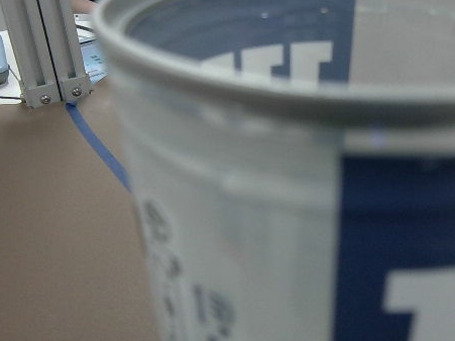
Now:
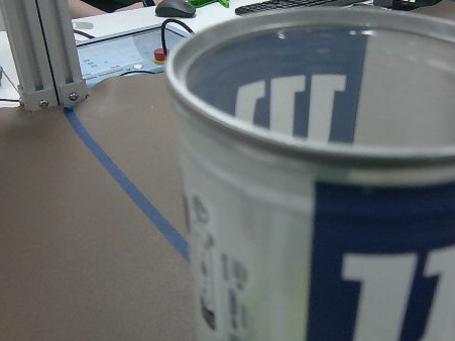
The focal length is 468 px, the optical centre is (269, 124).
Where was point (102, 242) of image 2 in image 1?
[102, 245]
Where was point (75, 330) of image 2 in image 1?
out of view
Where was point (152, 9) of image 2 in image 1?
hidden
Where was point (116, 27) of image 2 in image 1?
hidden
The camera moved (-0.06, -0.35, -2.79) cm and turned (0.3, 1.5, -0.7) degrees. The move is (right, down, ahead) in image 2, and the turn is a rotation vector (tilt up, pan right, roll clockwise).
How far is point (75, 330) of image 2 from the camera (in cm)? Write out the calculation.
Same point in image 1: out of view, so can't triangulate
Estimated depth ≈ 28.2 cm
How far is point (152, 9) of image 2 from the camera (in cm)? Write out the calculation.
Same point in image 1: hidden, so can't triangulate
Estimated depth ≈ 130.2 cm
